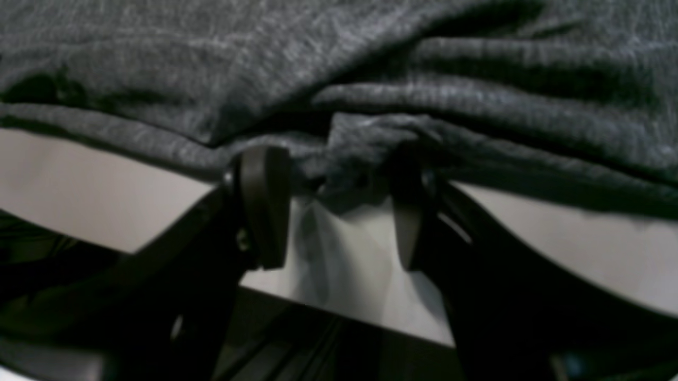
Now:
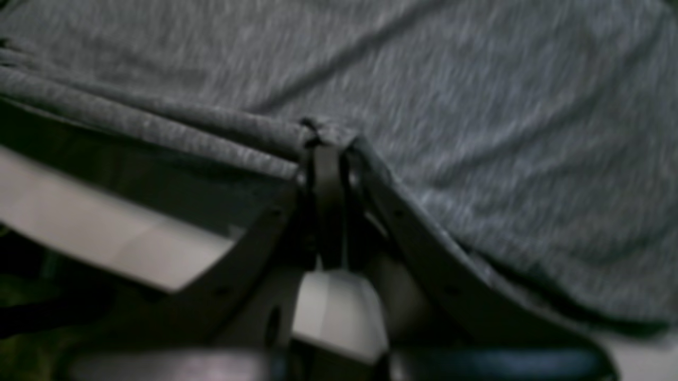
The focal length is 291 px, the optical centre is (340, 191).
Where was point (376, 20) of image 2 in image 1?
out of view
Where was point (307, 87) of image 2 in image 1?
out of view
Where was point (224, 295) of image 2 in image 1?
on the gripper
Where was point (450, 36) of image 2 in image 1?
out of view
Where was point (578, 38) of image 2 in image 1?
out of view
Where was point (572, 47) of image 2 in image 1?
out of view
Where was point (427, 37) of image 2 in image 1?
out of view
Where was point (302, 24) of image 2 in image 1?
out of view
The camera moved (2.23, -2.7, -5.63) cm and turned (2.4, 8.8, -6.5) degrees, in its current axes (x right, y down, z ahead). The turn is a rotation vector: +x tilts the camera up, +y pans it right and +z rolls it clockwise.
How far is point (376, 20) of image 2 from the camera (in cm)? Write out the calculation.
Same point in image 1: out of view, so can't triangulate
Depth ≈ 19.3 cm
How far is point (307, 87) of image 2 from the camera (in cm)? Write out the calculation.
Same point in image 1: out of view, so can't triangulate
Depth ≈ 18.8 cm
